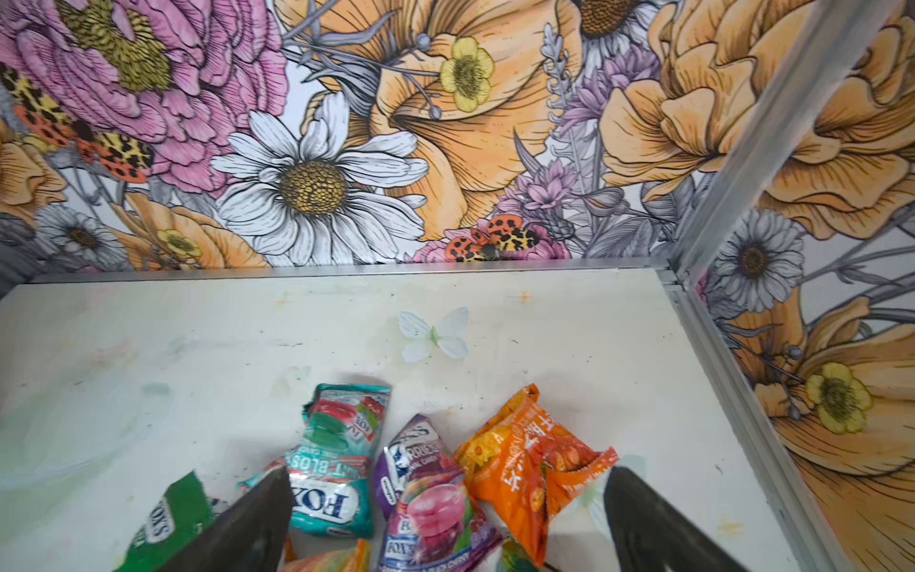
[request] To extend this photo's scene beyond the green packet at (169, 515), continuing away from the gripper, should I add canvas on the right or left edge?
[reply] Left.
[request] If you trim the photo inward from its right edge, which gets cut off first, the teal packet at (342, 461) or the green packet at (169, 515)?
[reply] The teal packet.
